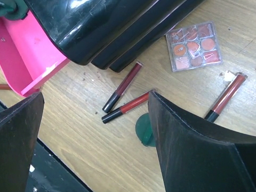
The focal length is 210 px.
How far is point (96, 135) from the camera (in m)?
0.374
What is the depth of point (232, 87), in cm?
29.1
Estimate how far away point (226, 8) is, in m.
0.311
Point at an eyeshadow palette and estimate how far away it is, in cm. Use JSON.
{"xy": [195, 45], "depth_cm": 31.7}
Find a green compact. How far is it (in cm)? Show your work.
Position in the image: (144, 129)
Endpoints: (140, 116), (147, 146)
Apparent span = √((147 - 140)² + (146 - 116)²) = 31 px
Actual span ≈ 4.7 cm
Depth = focal length · actual span / apparent span = 210 · 4.7 / 31 = 31.8 cm
